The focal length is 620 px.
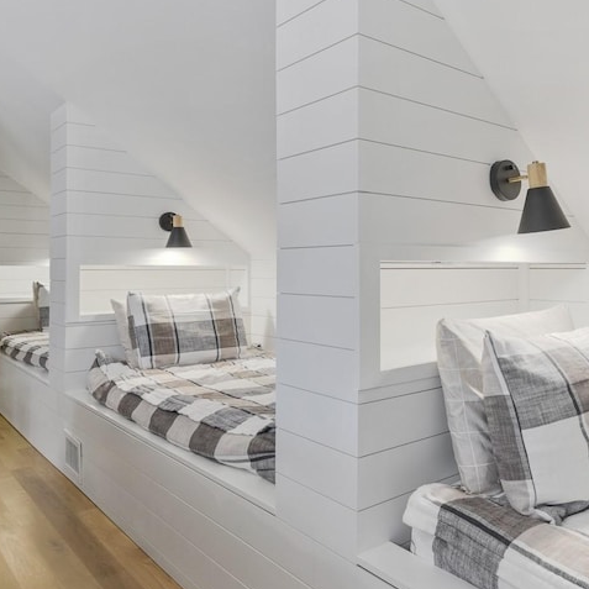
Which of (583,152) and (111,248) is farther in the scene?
(111,248)

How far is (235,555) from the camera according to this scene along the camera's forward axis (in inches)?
72.6

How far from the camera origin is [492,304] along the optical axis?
2.02m

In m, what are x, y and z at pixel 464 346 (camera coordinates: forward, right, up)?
(1.55, 0.42, -0.13)

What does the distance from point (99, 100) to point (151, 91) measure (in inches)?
18.4

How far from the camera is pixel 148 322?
3.17m

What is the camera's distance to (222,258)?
3724 millimetres

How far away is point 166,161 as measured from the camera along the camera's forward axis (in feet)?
10.4

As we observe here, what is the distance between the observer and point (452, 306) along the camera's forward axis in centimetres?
184

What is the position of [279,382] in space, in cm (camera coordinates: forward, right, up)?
(165, -4, -23)

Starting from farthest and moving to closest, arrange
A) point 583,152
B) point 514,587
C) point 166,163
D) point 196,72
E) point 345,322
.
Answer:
point 166,163
point 196,72
point 583,152
point 345,322
point 514,587

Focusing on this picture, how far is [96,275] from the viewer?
3.48 metres

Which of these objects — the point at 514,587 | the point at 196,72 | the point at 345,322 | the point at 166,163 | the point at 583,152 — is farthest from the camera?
the point at 166,163

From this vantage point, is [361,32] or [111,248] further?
[111,248]

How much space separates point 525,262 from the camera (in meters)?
1.82

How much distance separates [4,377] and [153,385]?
229 centimetres

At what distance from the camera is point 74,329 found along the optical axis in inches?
127

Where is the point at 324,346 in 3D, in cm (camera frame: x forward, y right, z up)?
(149, 7, -12)

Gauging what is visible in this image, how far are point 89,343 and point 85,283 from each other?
356 mm

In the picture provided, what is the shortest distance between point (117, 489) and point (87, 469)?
1.34 ft

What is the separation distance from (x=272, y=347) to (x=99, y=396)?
45.6 inches

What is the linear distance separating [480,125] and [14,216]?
4.47m
